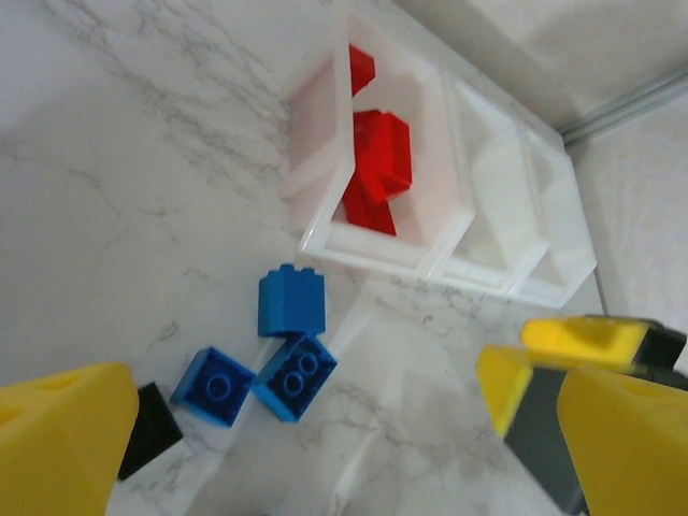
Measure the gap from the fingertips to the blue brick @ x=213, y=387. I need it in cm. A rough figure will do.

15 centimetres from the fingertips.

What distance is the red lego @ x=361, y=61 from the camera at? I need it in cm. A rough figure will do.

It's 31 centimetres away.

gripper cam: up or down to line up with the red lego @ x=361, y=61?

Up, in its own frame.

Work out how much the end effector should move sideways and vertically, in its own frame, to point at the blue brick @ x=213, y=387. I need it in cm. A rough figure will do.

Move 7 centimetres to the left and 10 centimetres down.

